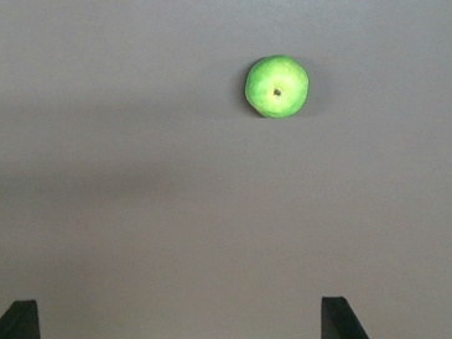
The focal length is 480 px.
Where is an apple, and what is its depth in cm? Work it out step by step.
Pixel: (276, 84)
Endpoints: (245, 85), (307, 85)
Size in pixels = 307 − 245 = 62 px
Real size ≈ 7.5 cm
Depth = focal length × real size ÷ size in pixels = 480 × 7.5 ÷ 62 = 58.1 cm
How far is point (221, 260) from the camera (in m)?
0.697
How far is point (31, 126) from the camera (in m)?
0.651
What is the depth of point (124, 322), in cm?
71.7
